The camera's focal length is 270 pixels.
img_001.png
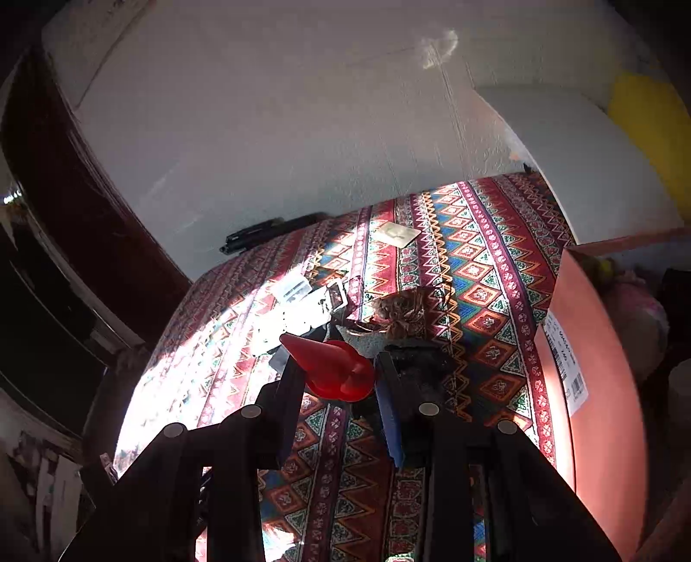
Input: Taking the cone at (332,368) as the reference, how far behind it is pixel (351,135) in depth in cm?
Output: 41.6 cm
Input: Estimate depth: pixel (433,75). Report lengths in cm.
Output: 39.1 cm
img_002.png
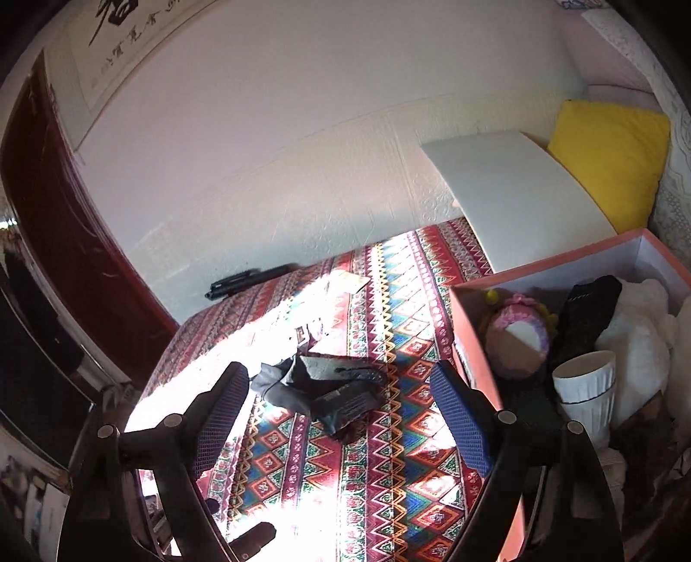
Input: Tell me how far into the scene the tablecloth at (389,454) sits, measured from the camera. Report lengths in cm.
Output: 25.9 cm
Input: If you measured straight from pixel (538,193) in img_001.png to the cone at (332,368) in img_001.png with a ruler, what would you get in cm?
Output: 49.8 cm
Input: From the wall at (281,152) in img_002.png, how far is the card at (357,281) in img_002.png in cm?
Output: 38.5 cm
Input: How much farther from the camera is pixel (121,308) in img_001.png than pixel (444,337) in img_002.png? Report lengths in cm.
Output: 93.4 cm
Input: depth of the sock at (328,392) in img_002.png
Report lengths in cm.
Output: 33.9 cm
